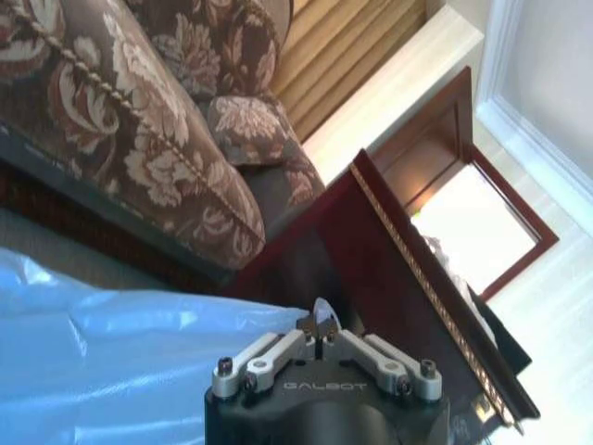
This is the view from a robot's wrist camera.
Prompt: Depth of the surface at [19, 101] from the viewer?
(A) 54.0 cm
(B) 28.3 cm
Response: (A)

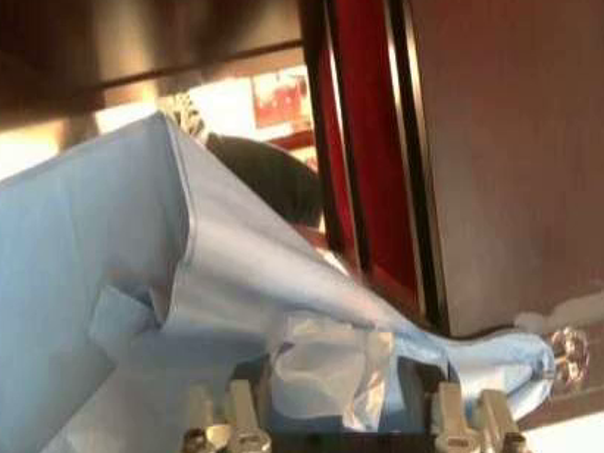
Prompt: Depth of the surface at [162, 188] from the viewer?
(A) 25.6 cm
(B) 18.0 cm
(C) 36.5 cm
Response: (A)

